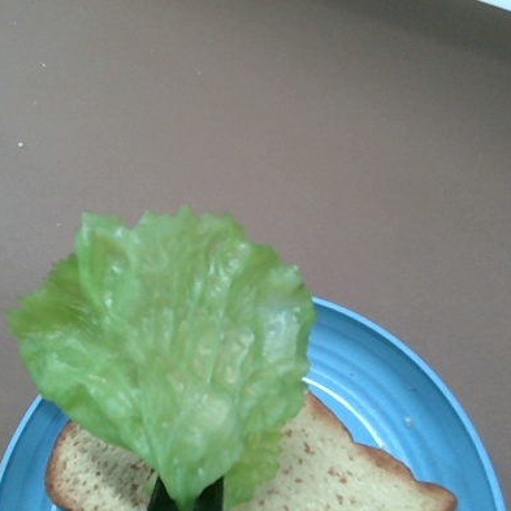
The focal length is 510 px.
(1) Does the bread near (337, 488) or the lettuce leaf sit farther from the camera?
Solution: bread
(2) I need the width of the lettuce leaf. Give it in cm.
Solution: 8
